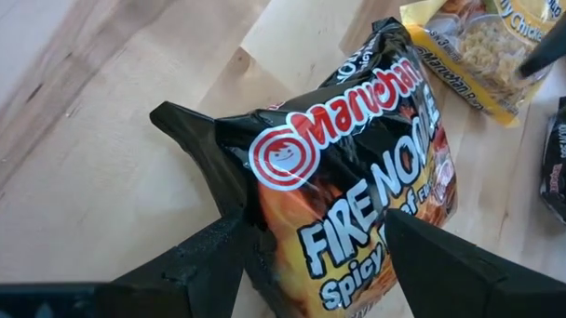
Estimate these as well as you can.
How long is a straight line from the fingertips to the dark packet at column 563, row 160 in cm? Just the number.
32.1
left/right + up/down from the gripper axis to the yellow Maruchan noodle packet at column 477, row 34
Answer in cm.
right: 10.7; up: 7.1
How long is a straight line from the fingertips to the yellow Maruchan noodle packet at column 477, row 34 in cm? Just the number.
16.9
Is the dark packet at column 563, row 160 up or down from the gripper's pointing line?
down
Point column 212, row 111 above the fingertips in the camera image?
yes
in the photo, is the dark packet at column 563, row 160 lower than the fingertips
no
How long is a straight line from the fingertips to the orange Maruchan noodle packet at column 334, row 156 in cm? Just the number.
2.5
